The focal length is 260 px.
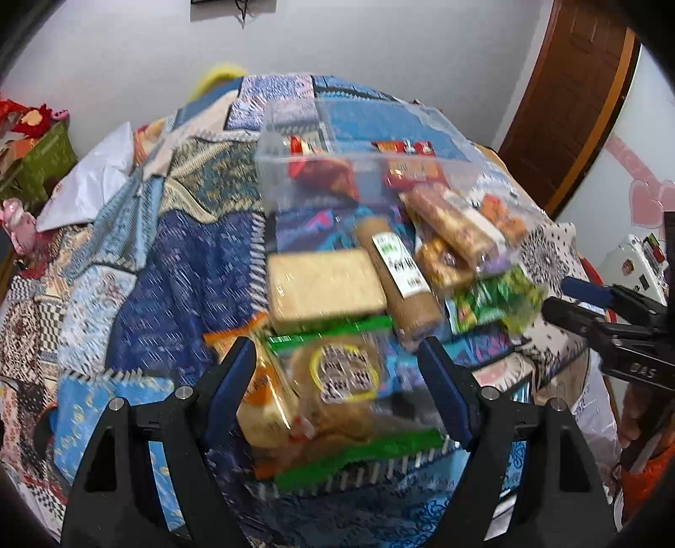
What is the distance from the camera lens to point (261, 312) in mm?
184

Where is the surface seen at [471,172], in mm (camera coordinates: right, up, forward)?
(153, 115, 255)

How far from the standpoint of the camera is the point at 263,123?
247 millimetres

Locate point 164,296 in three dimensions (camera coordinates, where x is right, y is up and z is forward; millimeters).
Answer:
(-159, -22, 198)

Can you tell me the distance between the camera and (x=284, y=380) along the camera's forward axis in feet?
0.47

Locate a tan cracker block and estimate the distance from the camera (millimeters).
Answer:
(325, 287), 167 millimeters

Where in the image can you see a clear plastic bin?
(363, 169)

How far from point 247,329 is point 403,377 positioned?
10.9 cm

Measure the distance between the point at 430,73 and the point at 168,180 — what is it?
5.418ft

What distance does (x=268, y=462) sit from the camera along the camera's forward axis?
0.385 feet

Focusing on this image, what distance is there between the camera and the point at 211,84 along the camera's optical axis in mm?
930

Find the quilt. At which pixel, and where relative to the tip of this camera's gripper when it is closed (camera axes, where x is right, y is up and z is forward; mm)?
(177, 261), offset (-140, 44, 65)

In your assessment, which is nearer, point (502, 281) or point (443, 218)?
point (502, 281)

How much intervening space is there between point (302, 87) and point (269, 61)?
0.88 meters

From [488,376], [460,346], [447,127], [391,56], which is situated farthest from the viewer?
[391,56]

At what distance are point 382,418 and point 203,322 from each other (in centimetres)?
14.3

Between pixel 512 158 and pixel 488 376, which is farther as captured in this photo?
pixel 512 158

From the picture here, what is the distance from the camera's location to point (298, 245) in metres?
0.24

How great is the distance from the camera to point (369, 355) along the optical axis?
16.0 cm

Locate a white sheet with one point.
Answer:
(93,181)

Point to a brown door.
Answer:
(582, 106)

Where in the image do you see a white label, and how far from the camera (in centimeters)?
(397, 274), 18.5 centimeters

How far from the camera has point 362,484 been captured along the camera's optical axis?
0.12 metres
